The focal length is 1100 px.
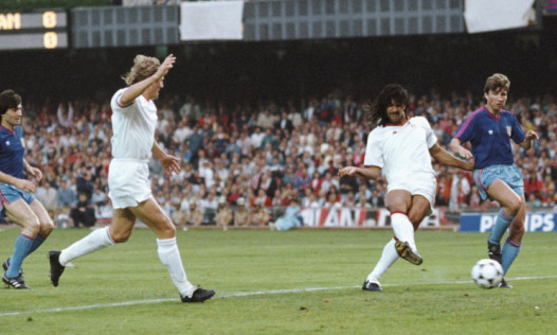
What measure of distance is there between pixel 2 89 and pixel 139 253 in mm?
23392

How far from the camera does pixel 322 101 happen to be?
35.2m

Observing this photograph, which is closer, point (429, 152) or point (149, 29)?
point (429, 152)

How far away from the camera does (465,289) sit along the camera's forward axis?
11.0m

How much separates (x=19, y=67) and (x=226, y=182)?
12373 mm

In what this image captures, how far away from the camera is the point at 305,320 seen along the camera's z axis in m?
8.49

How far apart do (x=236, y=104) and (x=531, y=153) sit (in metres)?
11.3

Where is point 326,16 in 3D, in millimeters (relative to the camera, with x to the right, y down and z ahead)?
(1450, -4540, 33105)

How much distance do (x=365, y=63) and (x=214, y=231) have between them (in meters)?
9.56

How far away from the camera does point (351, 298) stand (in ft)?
33.2

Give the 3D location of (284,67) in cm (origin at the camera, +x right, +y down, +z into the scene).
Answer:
(19, -334, 3676)

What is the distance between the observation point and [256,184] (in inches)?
1237

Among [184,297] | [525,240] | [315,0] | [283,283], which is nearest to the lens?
[184,297]

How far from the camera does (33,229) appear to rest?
1199 centimetres

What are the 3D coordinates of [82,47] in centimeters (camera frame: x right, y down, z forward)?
(-634, -388, 3539)

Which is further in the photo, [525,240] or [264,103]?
[264,103]

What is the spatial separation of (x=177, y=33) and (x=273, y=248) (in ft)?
50.1

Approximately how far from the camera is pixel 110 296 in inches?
422

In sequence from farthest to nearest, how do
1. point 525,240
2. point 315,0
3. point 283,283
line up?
point 315,0 > point 525,240 > point 283,283

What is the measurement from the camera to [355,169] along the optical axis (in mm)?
10516

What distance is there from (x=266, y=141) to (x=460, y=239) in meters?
11.0

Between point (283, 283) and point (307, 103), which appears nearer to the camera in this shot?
point (283, 283)

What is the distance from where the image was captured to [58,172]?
35.2m
